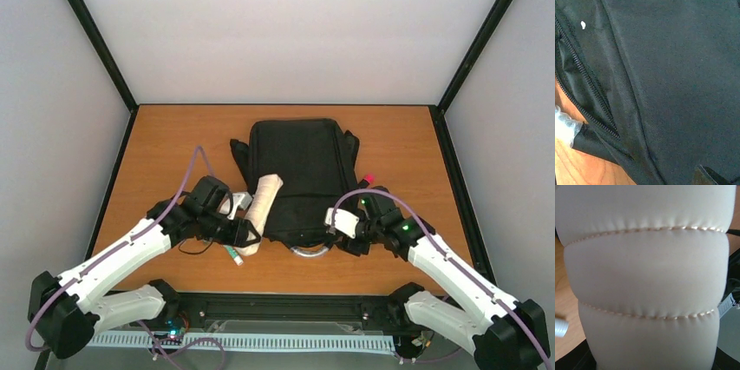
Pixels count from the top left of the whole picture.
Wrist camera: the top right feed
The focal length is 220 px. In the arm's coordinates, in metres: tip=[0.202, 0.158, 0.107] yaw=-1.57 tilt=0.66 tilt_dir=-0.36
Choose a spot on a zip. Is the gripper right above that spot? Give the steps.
Zip: pixel (581, 69)
Going straight down, the gripper lands at: (598, 159)
Offset right in the image ≈ -0.017 m
Offset up in the image ≈ 0.066 m
Image right, in the arm's axes = (cos(yaw), sin(yaw)) = (cos(-1.57), sin(-1.57)) = (0.001, -1.000)
Image up, in the arm's axes = (-sin(yaw), cos(yaw)) = (1.000, 0.001)
Move = offset right × image right + offset up × image up = -0.017 × (0.001, -1.000) + 0.066 × (1.000, 0.001) = (0.066, 0.017) m
Target = tip + move = (0.202, 0.158) + (0.066, 0.017) = (0.268, 0.175) m
Length of the move = √(0.066² + 0.017²) = 0.068 m
Lined up (within 0.02 m)? 0.068 ≥ 0.02, so no
